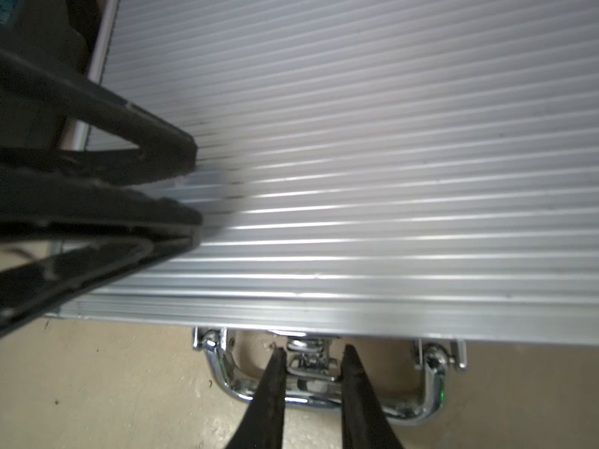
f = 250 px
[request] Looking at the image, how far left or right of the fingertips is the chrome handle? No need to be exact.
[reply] Left by 0.05 m.
